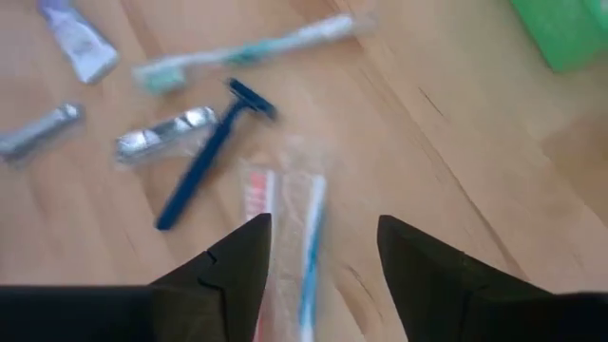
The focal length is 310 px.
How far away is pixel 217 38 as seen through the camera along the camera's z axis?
23.1cm

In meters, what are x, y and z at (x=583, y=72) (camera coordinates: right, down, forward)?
(0.157, -0.055, 0.170)

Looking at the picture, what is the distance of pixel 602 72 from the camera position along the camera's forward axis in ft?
0.552

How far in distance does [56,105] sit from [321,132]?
228 millimetres

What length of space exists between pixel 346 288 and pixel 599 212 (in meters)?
0.138

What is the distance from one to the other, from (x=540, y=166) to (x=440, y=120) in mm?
58

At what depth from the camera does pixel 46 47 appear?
10.68 inches

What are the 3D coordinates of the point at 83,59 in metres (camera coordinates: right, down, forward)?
(-0.178, -0.092, 0.251)

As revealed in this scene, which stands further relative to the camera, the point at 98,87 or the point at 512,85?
the point at 98,87

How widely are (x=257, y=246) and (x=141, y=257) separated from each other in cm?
17.1

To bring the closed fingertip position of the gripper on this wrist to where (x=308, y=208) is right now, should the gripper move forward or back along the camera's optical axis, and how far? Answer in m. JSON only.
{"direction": "forward", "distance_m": 0.085}

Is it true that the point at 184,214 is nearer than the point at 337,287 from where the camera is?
No

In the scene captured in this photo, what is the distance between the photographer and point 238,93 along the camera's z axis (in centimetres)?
21.0

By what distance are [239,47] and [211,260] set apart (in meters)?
0.190

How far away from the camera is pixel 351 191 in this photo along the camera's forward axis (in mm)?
189

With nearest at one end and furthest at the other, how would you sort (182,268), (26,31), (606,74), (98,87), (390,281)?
(182,268), (390,281), (606,74), (98,87), (26,31)

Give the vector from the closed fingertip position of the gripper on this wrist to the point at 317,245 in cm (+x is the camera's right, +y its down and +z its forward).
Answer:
(0.0, 2.6, 7.9)

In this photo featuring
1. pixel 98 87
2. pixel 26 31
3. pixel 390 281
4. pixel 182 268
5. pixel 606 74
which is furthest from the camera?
pixel 26 31

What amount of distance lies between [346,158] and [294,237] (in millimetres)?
59

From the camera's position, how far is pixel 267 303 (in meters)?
0.190

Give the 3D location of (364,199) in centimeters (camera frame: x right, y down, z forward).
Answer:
(3.8, 1.7, 18.7)

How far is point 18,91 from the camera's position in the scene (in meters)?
0.270

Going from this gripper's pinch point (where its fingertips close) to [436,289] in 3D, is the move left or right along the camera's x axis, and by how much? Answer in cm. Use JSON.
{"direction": "right", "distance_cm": 2.0}

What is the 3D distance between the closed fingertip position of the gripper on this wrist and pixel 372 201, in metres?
0.083

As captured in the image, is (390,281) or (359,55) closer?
(390,281)

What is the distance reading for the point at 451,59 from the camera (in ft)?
0.617

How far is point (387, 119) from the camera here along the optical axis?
0.628ft
